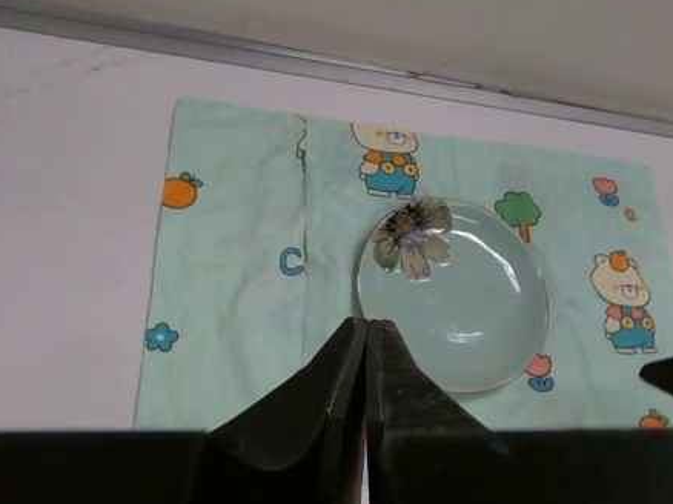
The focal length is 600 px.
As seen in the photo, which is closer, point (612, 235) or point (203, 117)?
point (203, 117)

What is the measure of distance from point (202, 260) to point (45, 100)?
0.683ft

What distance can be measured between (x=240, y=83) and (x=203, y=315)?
25.0cm

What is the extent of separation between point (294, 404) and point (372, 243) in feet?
1.604

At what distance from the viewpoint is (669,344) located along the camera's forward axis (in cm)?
62.3

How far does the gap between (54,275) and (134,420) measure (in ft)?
0.450

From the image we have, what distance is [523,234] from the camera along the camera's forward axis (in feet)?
2.086

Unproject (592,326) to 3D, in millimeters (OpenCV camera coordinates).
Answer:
(269, 78, 609)

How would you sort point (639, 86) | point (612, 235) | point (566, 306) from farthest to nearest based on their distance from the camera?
point (639, 86), point (612, 235), point (566, 306)

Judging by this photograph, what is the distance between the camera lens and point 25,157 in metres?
0.546

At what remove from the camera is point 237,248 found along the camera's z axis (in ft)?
1.824

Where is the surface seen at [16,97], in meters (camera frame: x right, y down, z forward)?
(-0.287, -0.139, 0.567)

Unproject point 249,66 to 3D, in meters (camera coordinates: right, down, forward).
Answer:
(-0.089, -0.193, 0.641)

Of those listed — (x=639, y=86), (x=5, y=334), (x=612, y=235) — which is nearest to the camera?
(x=5, y=334)

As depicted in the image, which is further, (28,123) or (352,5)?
(352,5)

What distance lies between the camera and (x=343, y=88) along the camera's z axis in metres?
0.658

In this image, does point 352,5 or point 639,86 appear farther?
point 639,86

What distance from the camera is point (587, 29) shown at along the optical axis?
637 millimetres

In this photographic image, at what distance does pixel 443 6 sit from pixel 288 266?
12.24 inches

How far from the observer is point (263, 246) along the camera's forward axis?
0.562 meters

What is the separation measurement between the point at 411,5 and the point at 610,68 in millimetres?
266

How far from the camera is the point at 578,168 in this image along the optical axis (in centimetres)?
69.2

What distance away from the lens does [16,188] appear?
534mm
